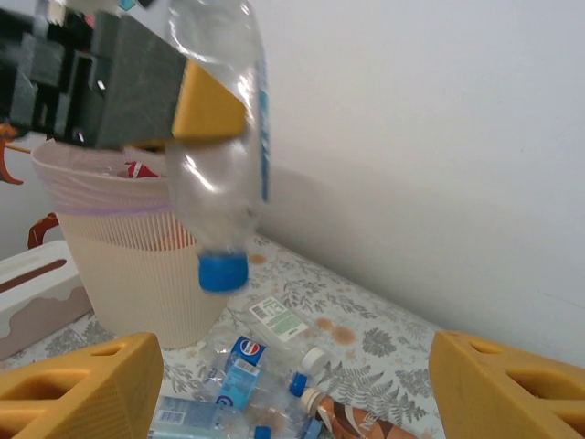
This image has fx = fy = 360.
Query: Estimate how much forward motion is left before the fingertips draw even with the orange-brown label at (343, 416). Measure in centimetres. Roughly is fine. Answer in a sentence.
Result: The axial distance from the jaws to the orange-brown label at (343, 416) is 22 centimetres.
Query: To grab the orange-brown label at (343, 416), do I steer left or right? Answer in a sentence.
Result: To bring the tool in line with the orange-brown label at (343, 416), nudge it right.
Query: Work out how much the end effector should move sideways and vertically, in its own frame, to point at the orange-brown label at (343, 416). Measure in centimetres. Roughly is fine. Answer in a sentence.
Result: The in-plane displacement from the gripper axis to the orange-brown label at (343, 416) amounts to 6 centimetres to the right and 35 centimetres down.
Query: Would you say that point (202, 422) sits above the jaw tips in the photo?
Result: No.
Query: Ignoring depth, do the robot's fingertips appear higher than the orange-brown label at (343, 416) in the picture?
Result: Yes.
